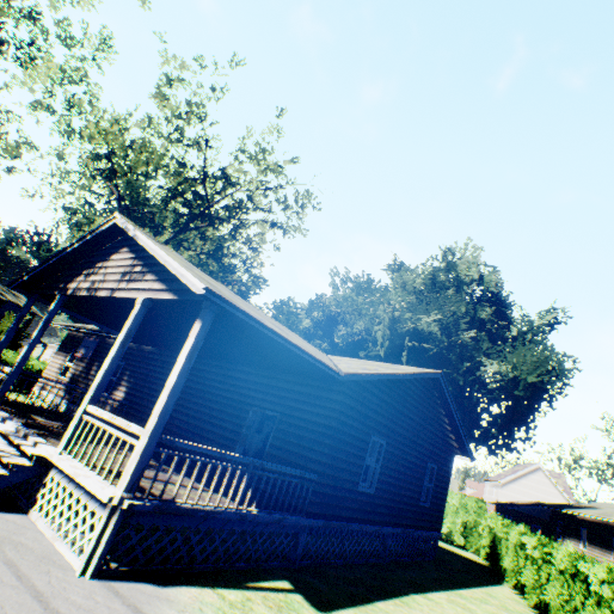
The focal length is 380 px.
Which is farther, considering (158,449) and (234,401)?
(234,401)

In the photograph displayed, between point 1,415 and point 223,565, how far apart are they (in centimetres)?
675

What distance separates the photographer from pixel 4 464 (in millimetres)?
9180

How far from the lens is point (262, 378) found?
1269 centimetres

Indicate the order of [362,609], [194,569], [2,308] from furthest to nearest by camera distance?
[2,308] > [362,609] > [194,569]

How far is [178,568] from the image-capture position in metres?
7.02

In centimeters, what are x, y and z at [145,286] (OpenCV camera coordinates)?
(-370, -48, 915)

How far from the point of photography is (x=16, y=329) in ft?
44.3

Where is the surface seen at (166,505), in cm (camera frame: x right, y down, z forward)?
(-230, 331, 661)

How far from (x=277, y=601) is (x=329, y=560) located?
3.84 metres

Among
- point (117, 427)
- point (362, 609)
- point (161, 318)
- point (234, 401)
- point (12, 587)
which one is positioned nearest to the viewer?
point (12, 587)

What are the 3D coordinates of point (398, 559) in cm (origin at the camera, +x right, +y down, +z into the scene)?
(330, 902, 1357)

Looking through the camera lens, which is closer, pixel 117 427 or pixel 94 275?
pixel 94 275

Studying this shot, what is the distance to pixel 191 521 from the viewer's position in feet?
23.7

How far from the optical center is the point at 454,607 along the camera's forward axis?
1019cm

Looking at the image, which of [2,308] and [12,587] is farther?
[2,308]

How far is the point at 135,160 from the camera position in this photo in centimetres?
2444

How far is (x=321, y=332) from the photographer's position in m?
39.5

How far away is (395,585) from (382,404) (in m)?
4.84

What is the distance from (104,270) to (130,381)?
304 inches

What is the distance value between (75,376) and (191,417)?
10.2 m

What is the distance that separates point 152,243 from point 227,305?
9.44 feet

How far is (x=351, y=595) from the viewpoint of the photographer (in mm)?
8616
